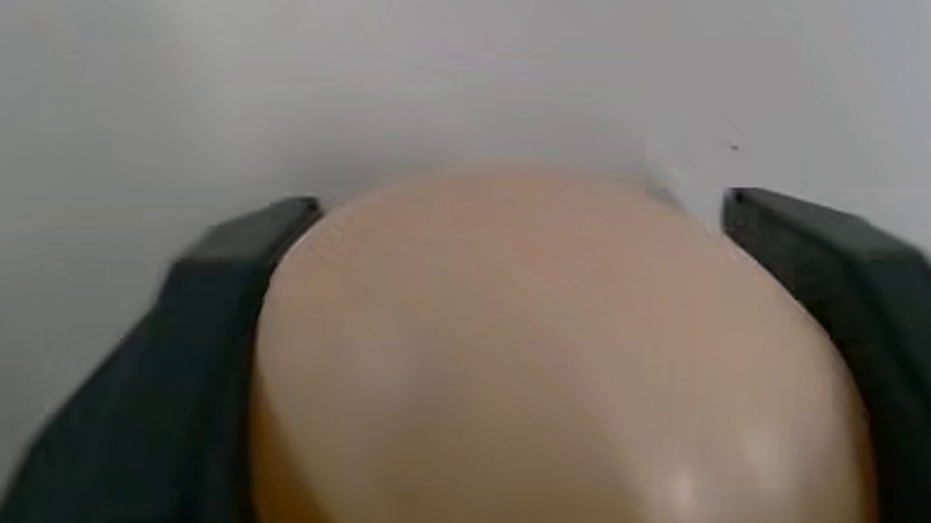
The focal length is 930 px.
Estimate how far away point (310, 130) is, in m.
0.123
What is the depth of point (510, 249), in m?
0.069
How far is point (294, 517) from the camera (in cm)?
6.5
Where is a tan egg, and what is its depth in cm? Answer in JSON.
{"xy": [559, 449], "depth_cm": 6.0}
